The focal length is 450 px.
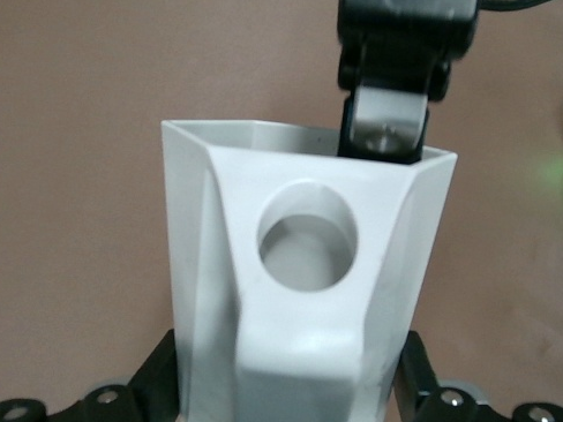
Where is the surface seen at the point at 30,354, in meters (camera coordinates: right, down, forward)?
(-0.278, 0.159, 0.524)

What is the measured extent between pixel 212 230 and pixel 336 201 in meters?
0.029

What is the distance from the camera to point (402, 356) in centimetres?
13.6

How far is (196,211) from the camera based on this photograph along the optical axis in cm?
10.7

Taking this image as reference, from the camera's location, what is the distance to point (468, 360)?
60.9cm

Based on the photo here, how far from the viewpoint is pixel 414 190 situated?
0.343 feet

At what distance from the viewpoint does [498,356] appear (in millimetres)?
617

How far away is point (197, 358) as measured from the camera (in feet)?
0.398

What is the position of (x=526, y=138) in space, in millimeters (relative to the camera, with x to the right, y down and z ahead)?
(381, -112, 661)

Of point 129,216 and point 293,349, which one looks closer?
point 293,349

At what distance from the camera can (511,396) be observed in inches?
24.19

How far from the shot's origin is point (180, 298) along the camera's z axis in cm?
12.4

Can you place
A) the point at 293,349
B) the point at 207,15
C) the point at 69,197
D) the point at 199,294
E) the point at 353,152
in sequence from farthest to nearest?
the point at 207,15 → the point at 69,197 → the point at 353,152 → the point at 199,294 → the point at 293,349

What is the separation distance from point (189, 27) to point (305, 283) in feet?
1.858

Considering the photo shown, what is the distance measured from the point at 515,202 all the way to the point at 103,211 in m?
0.573

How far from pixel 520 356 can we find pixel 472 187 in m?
0.255

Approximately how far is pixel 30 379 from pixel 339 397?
1.763ft

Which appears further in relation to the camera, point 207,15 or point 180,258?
point 207,15

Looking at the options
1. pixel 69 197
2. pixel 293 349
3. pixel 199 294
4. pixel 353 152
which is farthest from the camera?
pixel 69 197

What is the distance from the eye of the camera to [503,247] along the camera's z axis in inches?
25.02

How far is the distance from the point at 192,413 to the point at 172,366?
0.015m

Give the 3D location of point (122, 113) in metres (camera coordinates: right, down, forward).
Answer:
(-0.196, -0.122, 0.569)

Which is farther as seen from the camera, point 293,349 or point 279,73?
point 279,73
